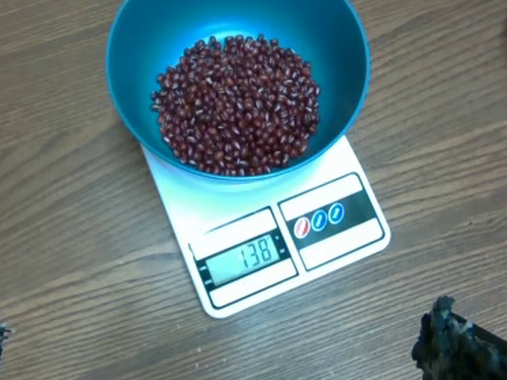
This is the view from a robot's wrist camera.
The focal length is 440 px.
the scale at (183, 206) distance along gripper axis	21.9 cm.
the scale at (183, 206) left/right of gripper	Left.
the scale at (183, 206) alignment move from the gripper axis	Left by 2.4 cm, then down by 9.7 cm.
